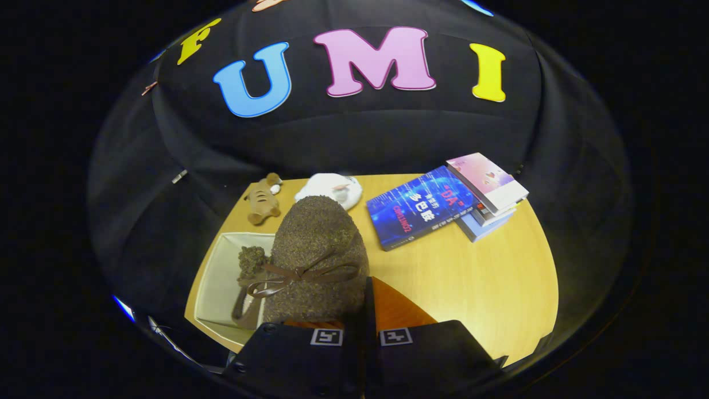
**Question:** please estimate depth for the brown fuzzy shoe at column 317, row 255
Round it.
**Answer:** Around 12 cm.

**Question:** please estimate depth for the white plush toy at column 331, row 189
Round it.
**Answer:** Around 52 cm.

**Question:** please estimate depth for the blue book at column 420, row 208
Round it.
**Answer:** Around 46 cm.

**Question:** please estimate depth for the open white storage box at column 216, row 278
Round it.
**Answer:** Around 32 cm.

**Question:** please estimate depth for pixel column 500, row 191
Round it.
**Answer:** Around 41 cm.

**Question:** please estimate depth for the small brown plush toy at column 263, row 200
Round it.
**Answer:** Around 64 cm.

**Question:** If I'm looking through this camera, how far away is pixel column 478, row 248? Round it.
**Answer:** It's about 40 cm away.

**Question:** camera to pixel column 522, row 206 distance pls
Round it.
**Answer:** Roughly 45 cm.

